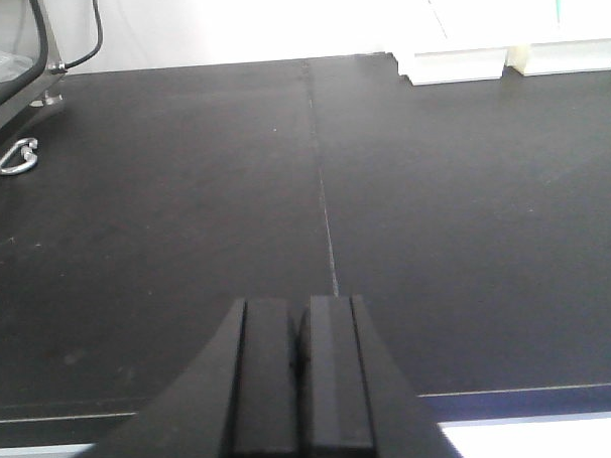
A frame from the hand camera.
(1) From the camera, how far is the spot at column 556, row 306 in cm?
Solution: It's about 33.4 cm away.
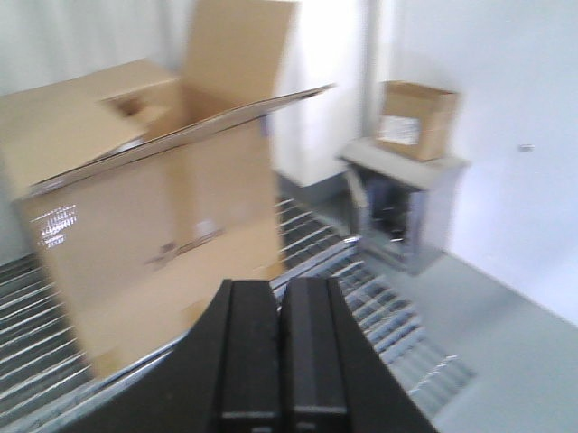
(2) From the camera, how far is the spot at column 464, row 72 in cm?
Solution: It's about 130.0 cm away.
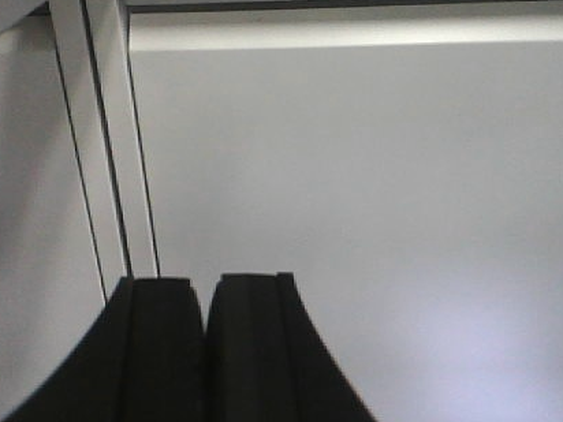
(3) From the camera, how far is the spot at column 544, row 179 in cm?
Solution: It's about 44.2 cm away.
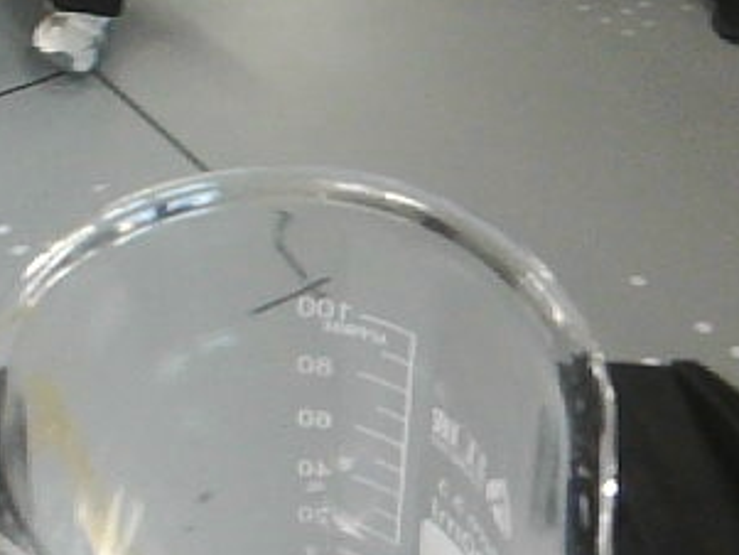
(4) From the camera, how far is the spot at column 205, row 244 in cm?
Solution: It's about 13.2 cm away.
